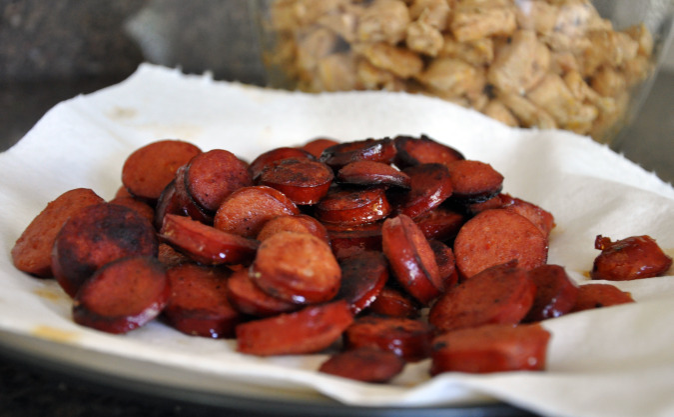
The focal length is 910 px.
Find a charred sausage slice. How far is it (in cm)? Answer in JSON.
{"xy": [122, 295], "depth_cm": 26.0}
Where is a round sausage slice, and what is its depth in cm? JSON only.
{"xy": [297, 268], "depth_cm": 26.0}
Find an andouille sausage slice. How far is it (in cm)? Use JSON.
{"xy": [490, 349], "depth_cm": 23.6}
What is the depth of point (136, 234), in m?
0.282
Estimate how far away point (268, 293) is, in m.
0.259
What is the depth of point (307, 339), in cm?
25.0
